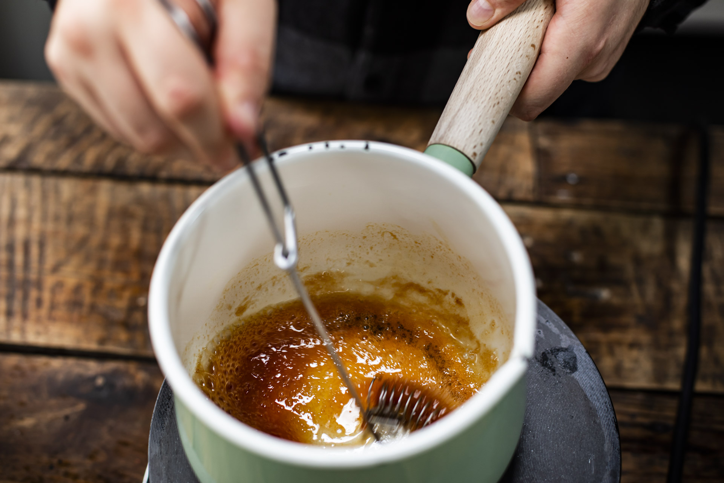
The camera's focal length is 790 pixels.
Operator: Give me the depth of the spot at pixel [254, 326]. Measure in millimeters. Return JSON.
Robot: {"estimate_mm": 460}
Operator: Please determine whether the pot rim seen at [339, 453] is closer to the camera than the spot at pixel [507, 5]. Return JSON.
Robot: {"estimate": true}
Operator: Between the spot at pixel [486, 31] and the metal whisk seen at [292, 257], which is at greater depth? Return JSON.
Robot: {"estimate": "spot at pixel [486, 31]"}
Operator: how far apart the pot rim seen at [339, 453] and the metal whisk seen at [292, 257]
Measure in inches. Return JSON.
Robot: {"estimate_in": 3.4}
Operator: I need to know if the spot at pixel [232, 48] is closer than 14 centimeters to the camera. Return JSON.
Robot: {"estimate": false}
